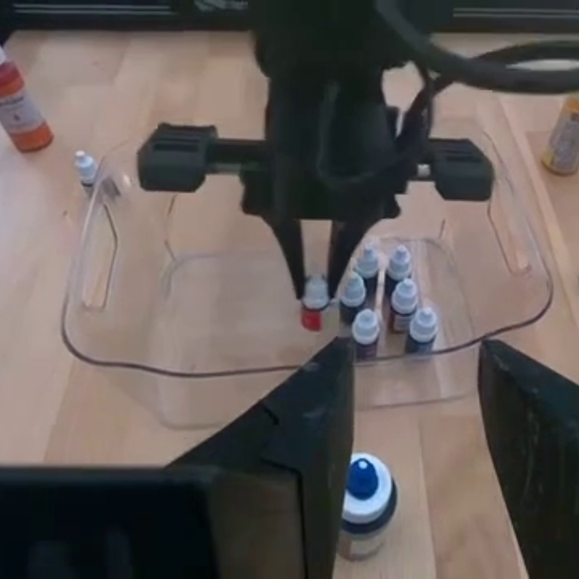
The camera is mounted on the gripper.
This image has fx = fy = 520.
The blue-capped bottle at 362,502 sideways from the fingers: how far? Answer: Left 1.2 centimeters
how far is the blue-capped bottle at 362,502 in front of gripper along the direction its pointing Answer: 8.4 centimeters
